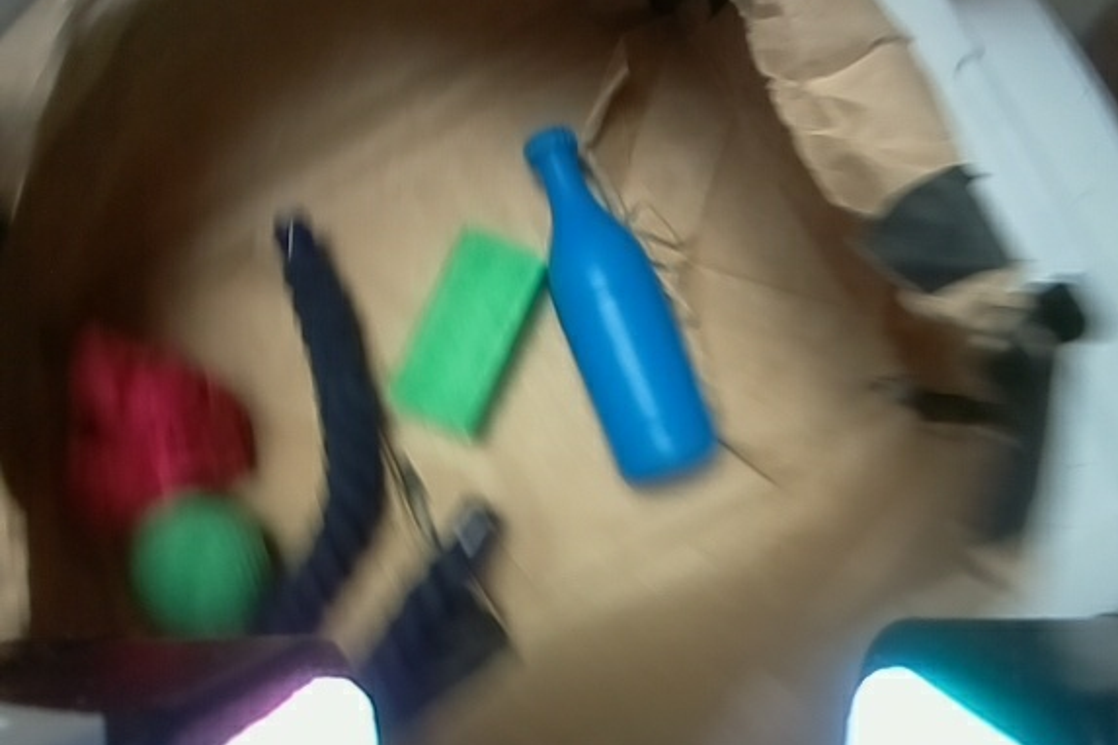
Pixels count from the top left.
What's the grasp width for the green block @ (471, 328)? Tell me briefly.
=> About 3.0 cm, judging by the image.
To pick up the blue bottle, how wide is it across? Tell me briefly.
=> Roughly 3.2 cm.
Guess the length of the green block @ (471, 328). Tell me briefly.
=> close to 6.1 cm
